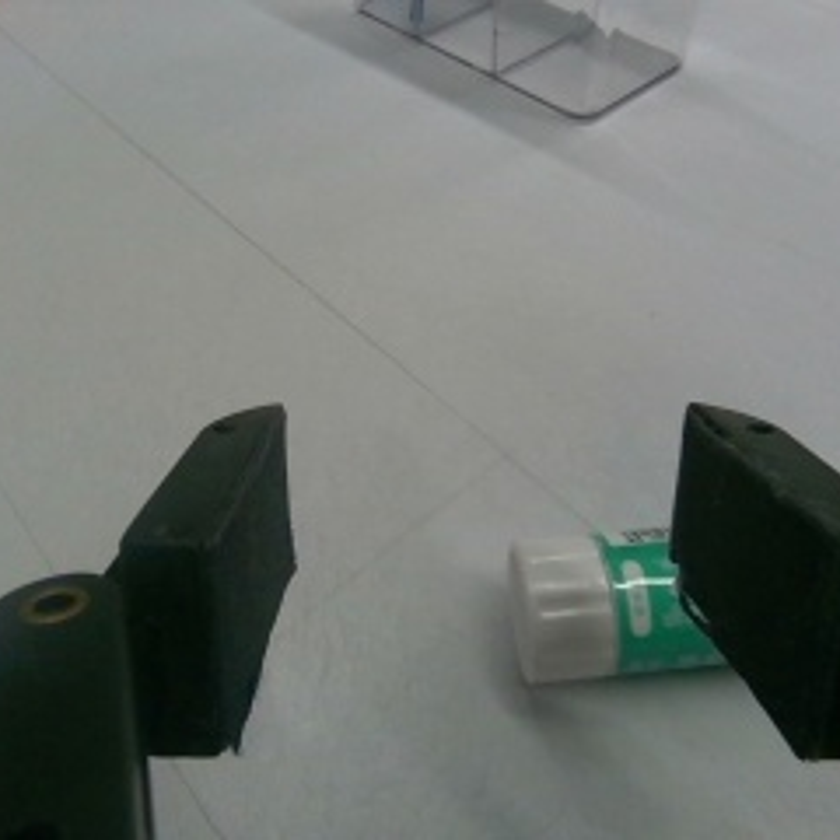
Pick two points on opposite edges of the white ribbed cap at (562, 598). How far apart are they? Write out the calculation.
Physical size ~ 2.3 cm
Edge pixels: (557, 541), (569, 677)
Apparent size = sqrt((569 - 557)**2 + (677 - 541)**2) = 137 px
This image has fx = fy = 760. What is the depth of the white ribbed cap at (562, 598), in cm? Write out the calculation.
Distance from the camera = focal length * physical size / apparent size = 760 * 2.3 / 137 = 12.8 cm
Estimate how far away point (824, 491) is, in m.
0.07
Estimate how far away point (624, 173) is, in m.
0.24
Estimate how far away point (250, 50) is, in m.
0.30
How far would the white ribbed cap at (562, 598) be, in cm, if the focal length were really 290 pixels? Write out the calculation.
Distance from the camera = focal length * physical size / apparent size = 290 * 2.3 / 137 = 4.9 cm
